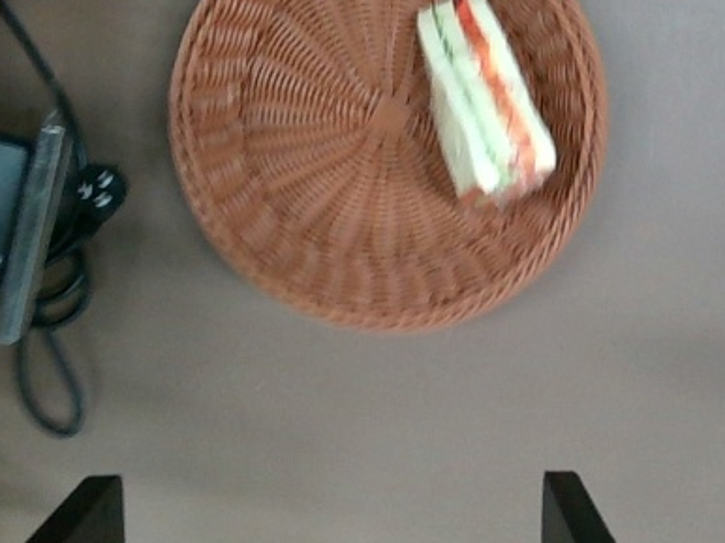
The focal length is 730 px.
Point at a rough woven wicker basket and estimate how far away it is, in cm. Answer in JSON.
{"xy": [314, 183], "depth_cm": 52.6}
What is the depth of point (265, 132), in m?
0.518
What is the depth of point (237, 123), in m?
0.513
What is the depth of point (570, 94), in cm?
49.7
